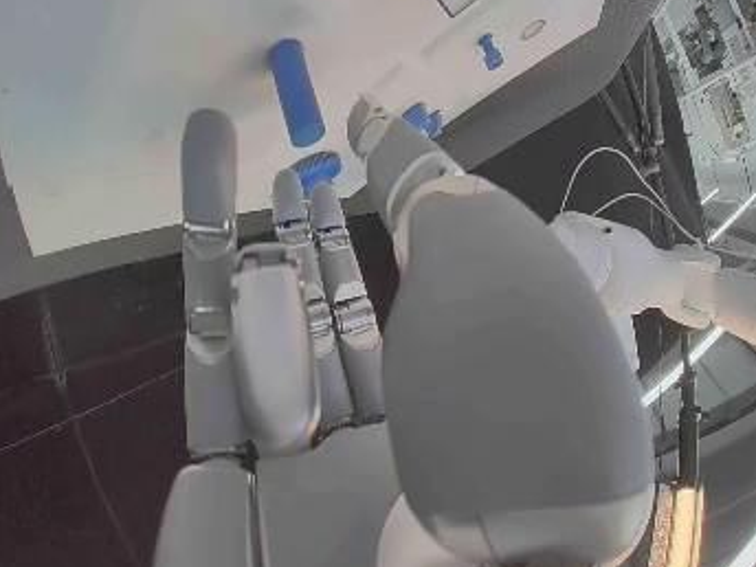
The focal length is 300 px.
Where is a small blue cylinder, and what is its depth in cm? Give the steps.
Location: (297, 93)
Opposite edges: (282, 40), (310, 144)
Size in pixels = sqrt((310 - 282)^2 + (144 - 40)^2) = 108 px
Physical size: about 4.5 cm
Depth = focal length * physical size / size in pixels = 300 * 4.5 / 108 = 12.5 cm
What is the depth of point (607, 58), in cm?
36.9
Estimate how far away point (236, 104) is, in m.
0.15
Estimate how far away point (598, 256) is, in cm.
31.8
